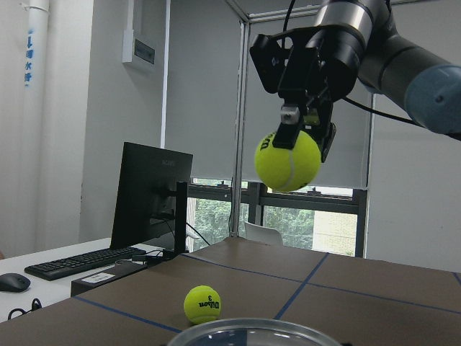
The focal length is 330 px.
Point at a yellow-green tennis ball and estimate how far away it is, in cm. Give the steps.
Pixel: (285, 169)
Endpoints: (255, 163), (320, 160)
Size in pixels = √((320 − 255)² + (163 − 160)²) = 65 px
True size ≈ 6.6 cm
Distance = focal length × true size ÷ size in pixels = 330 × 6.6 ÷ 65 = 33.5 cm
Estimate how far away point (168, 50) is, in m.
2.93
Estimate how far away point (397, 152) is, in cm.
219.8
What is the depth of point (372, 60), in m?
0.49
